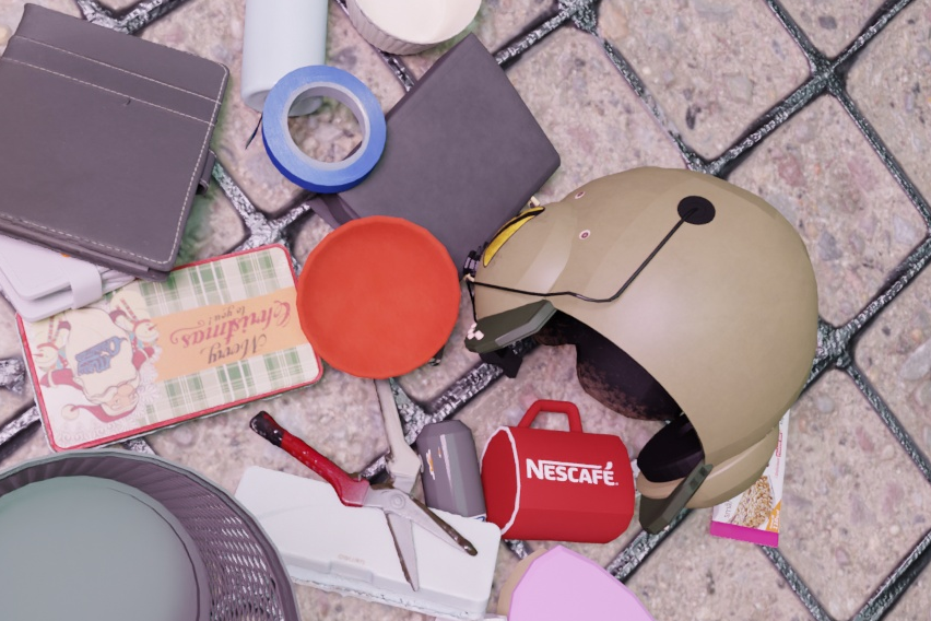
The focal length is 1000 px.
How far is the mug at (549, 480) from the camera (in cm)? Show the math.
Opposite edges: (481, 471), (633, 471)
Physical size across the view ≈ 12.1 cm
Apparent size = 633 − 481 = 152 px
Depth = focal length × physical size / apparent size = 1000 × 12.1 / 152 = 79.6 cm
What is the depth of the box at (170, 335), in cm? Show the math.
Opposite edges: (33, 388), (296, 308)
Physical size across the view ≈ 20.4 cm
Apparent size = √((296 − 33)² + (388 − 308)²) = 275 px
Depth = focal length × physical size / apparent size = 1000 × 20.4 / 275 = 74.2 cm
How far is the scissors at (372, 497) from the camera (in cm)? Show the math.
Opposite edges: (253, 417), (419, 583)
Physical size across the view ≈ 17.6 cm
Apparent size = √((419 − 253)² + (583 − 417)²) = 235 px
Depth = focal length × physical size / apparent size = 1000 × 17.6 / 235 = 74.9 cm
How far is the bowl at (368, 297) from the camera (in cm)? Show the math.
Opposite edges: (295, 298), (460, 297)
Physical size across the view ≈ 12.4 cm
Apparent size = √((460 − 295)² + (298 − 297)²) = 165 px
Depth = focal length × physical size / apparent size = 1000 × 12.4 / 165 = 75.2 cm
